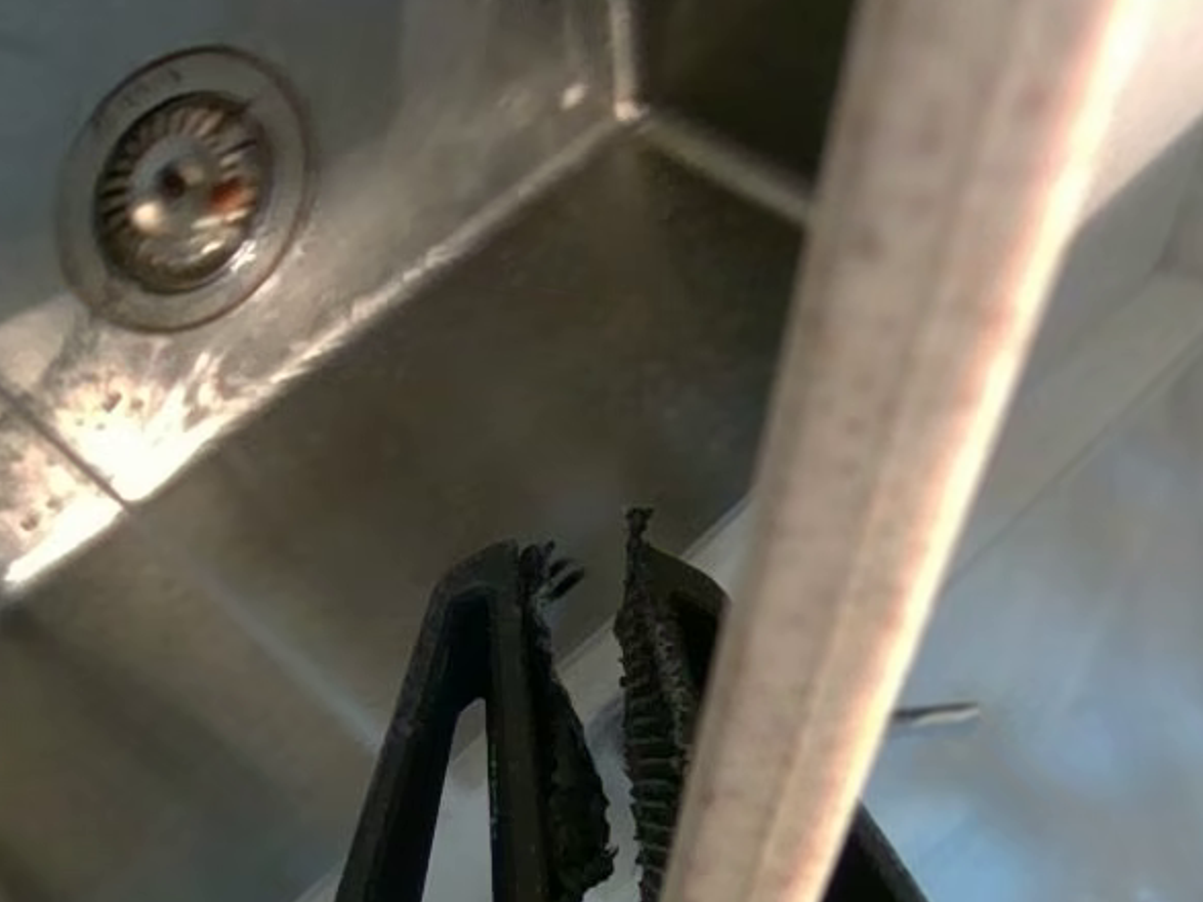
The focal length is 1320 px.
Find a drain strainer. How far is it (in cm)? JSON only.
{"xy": [183, 171], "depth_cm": 51.3}
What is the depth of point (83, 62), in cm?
45.9
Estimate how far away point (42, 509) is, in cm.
55.9
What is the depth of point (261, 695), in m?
0.539
